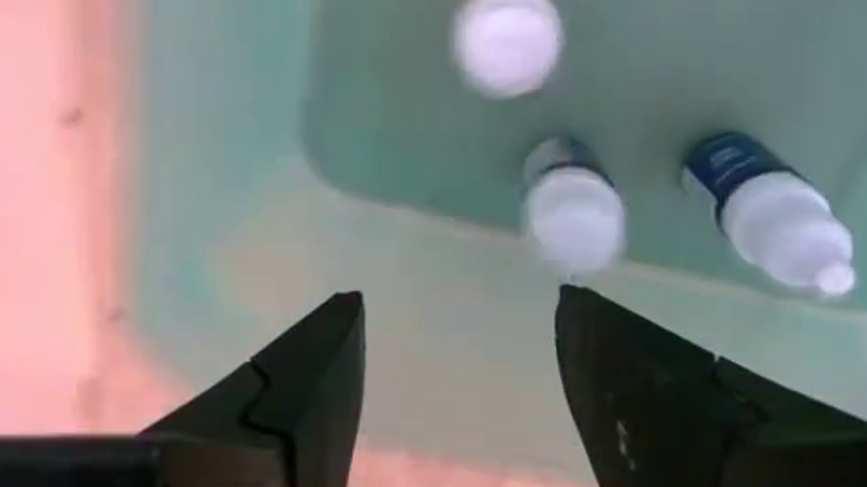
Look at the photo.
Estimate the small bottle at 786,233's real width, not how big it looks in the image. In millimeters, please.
19 mm
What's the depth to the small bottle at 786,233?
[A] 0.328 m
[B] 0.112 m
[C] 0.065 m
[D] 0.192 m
B
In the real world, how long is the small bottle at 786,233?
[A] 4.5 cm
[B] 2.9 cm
A
